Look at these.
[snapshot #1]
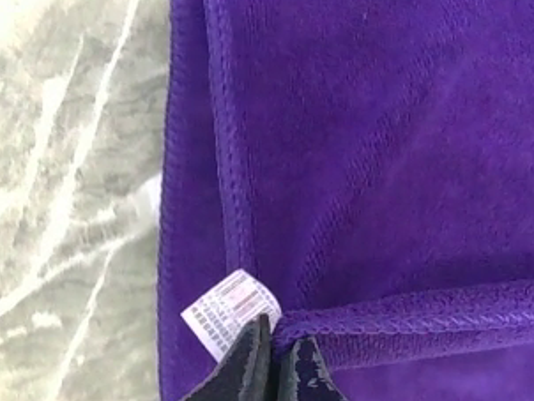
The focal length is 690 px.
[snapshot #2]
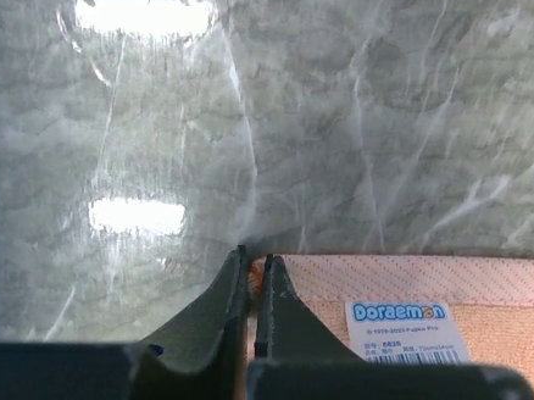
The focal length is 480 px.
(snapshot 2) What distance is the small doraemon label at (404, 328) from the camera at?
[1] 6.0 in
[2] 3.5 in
[1]
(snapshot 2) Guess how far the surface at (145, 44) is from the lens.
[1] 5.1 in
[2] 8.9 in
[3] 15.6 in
[1]
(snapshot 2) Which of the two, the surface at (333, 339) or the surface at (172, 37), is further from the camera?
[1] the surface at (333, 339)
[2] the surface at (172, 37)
[2]
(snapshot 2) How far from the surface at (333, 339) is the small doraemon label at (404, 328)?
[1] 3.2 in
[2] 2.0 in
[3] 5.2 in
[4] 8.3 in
[1]
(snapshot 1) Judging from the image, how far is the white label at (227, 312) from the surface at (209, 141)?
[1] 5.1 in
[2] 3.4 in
[2]
